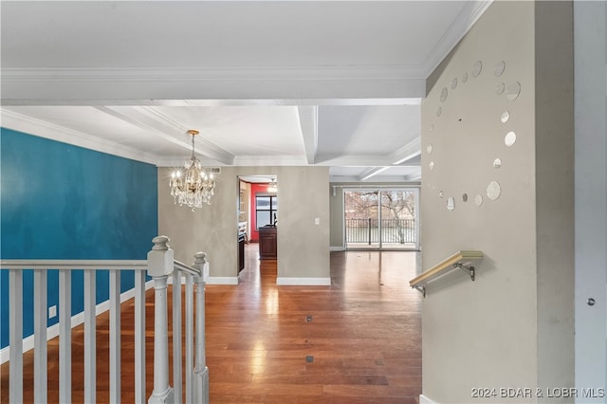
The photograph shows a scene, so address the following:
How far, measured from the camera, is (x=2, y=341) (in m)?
2.50

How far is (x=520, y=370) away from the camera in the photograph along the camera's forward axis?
1.06 metres

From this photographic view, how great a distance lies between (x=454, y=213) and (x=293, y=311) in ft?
9.37

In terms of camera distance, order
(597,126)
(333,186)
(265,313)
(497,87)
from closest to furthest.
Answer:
(597,126), (497,87), (265,313), (333,186)

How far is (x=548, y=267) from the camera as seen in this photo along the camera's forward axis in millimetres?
974

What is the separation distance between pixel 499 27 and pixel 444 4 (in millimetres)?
278

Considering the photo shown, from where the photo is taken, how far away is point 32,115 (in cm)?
260

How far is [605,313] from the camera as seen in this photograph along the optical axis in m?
0.93

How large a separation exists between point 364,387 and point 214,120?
2.97 metres

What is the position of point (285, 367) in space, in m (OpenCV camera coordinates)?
(-0.17, 1.56, 2.41)

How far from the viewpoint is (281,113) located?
102 inches

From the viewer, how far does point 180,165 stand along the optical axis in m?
4.88

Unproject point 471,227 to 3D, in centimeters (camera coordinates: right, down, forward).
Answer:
(87, 13, 132)

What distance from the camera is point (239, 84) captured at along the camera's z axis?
1790mm

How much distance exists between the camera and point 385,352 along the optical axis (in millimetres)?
2633

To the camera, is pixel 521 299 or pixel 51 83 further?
pixel 51 83

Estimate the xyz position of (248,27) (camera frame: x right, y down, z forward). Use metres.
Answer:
(-0.30, -0.93, 1.36)

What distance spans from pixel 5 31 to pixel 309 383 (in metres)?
3.12

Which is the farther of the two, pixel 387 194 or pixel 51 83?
pixel 387 194

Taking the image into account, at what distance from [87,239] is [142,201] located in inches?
47.8

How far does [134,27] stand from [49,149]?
261 cm

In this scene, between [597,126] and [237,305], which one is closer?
[597,126]

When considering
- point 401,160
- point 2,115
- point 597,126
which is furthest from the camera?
point 401,160
